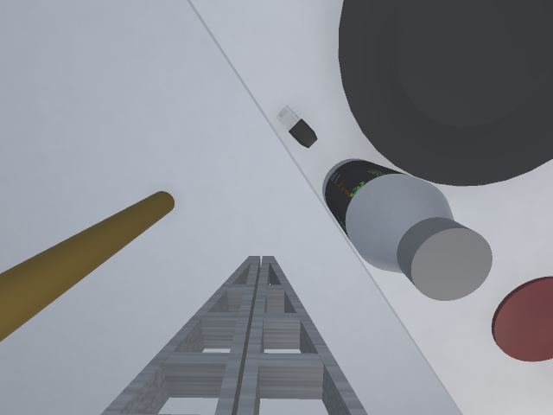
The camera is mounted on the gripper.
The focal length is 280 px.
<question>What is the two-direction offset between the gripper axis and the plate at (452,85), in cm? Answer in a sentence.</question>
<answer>The offset is 13.9 centimetres to the right and 9.0 centimetres up.</answer>
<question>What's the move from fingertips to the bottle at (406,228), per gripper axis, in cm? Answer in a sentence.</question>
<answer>Move 6.2 centimetres to the right, 1.9 centimetres up and 0.1 centimetres back.</answer>
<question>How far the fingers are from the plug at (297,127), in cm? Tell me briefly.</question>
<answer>Approximately 12.8 centimetres.</answer>
